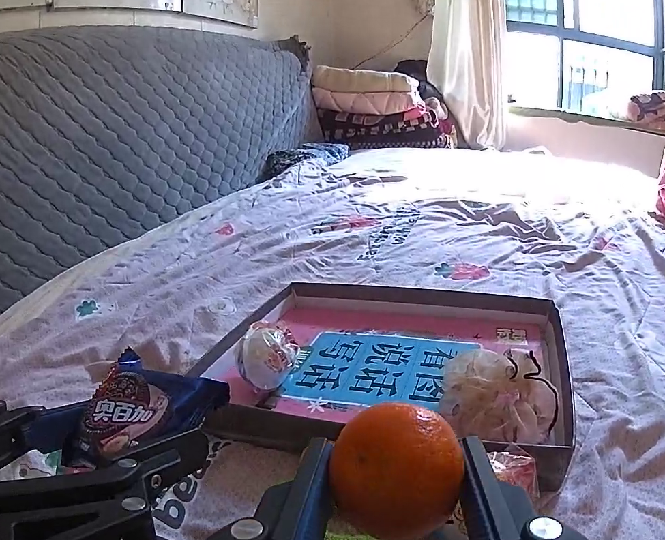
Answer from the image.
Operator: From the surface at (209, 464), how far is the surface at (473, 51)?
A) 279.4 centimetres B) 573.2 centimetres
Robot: A)
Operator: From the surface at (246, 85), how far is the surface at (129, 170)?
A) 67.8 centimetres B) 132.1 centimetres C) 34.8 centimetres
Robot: A)
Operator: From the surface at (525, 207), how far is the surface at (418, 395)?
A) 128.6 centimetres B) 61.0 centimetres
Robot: B)
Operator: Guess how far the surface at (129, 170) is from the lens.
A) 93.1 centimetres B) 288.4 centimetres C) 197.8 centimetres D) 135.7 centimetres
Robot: A)
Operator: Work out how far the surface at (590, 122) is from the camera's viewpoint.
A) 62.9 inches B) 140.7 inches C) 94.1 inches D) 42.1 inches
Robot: C)
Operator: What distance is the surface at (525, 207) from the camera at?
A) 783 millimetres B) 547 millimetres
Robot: A)
